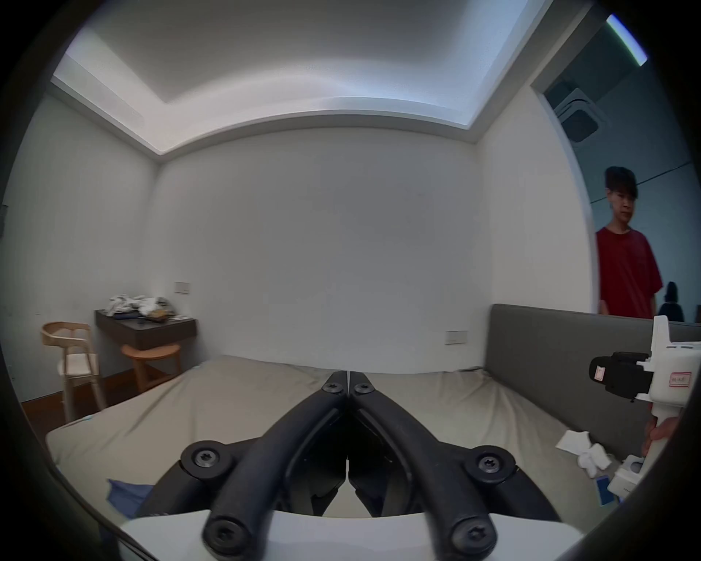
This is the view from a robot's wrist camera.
Along the viewing direction, how far away is pixel [415, 323] (m)?
Answer:
1.31 m.
Along the viewing direction, how far away is pixel [409, 141] (m)?
Answer:
1.35 m.
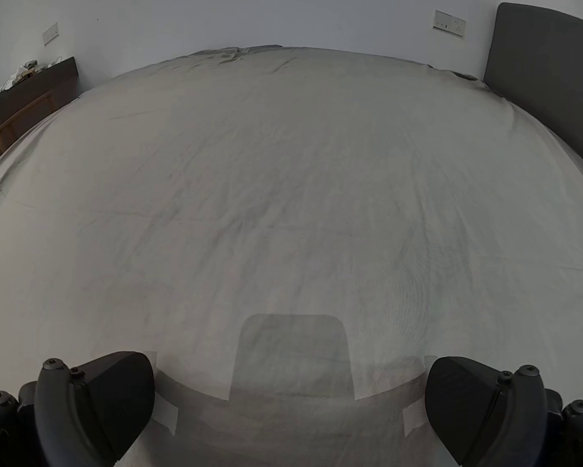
Along the viewing direction, how far away is pixel [397, 78] (m)?
Answer:
0.45 m.
Along the viewing direction, how far away is pixel [229, 54] (m)?
Answer:
0.72 m.
